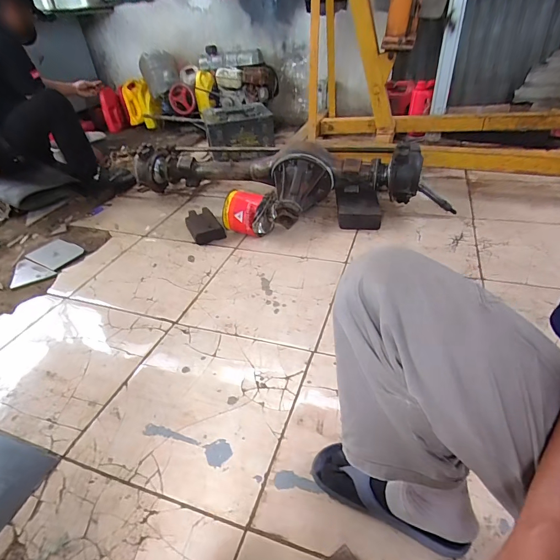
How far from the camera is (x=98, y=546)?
601mm

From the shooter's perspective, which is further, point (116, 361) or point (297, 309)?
point (297, 309)

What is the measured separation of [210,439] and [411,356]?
0.52 metres

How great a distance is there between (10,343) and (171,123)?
6.360 ft

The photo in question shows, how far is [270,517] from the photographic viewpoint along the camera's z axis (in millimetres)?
612

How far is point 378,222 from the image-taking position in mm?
1383

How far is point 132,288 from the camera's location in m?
1.17

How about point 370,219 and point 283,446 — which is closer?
point 283,446

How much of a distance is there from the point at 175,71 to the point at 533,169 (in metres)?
2.07

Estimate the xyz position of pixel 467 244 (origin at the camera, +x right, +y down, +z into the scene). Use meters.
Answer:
(0.644, -0.122, 1.241)

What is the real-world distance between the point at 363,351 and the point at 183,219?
1240 millimetres

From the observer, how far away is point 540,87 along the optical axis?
6.219 ft

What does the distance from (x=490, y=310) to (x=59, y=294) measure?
1.21 meters

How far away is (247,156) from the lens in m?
2.04

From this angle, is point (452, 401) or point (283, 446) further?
point (283, 446)

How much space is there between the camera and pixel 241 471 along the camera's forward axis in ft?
2.23

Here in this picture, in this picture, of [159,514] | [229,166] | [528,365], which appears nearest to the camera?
[528,365]

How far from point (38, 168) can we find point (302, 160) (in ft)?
3.79

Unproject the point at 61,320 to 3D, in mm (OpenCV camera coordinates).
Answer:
(-633, 117, 1048)

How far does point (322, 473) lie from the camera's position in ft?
2.08

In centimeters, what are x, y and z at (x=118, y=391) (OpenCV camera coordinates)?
(-38.1, 26.1, 85.1)

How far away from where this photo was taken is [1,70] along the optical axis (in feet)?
4.34

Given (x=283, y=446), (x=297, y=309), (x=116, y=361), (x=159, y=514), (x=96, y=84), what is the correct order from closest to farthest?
(x=159, y=514) → (x=283, y=446) → (x=116, y=361) → (x=297, y=309) → (x=96, y=84)
